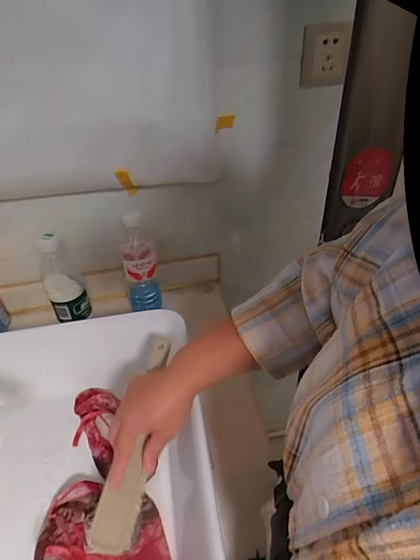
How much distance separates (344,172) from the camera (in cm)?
45.5

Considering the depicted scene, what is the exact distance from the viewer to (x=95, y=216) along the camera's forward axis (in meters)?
0.783

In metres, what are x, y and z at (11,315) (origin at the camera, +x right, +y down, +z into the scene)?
(-0.416, 0.075, 0.781)

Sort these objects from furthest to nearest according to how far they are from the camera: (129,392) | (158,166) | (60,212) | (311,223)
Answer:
(311,223) → (60,212) → (158,166) → (129,392)

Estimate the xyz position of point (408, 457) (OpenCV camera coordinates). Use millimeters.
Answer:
(103, 92, 194)

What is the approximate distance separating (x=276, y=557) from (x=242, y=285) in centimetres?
70.0

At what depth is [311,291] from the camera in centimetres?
40.2

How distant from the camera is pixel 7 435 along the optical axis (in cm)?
56.5

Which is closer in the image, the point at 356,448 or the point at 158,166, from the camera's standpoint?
the point at 356,448

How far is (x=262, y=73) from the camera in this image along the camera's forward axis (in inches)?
24.04

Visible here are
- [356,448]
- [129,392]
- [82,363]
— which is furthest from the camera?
[82,363]

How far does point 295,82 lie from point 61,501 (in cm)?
72.6

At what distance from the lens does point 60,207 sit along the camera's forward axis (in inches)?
28.63

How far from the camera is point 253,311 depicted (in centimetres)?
41.4

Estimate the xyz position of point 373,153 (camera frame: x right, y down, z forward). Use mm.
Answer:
(195, -152, 445)

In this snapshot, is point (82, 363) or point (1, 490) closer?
point (1, 490)

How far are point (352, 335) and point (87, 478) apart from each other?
423 millimetres

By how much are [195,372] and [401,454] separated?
244mm

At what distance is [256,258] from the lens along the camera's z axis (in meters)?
0.909

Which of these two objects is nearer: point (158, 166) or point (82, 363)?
point (82, 363)

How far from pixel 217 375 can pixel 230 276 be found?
1.761 ft

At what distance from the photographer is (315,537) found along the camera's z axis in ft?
0.764

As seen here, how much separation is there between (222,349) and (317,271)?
13.4cm
